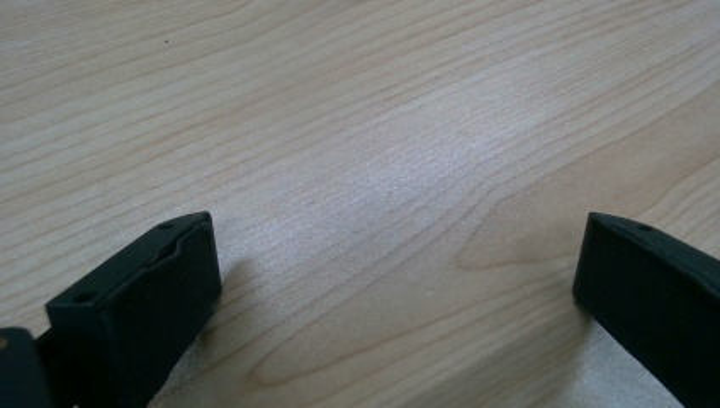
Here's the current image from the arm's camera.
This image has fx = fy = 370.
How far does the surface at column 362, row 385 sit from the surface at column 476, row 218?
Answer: Roughly 54 mm.
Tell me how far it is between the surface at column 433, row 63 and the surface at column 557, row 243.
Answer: Roughly 74 mm.
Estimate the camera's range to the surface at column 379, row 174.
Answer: Roughly 112 mm.
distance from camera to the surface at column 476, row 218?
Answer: Roughly 105 mm.
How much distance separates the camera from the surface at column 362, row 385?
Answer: Roughly 87 mm.
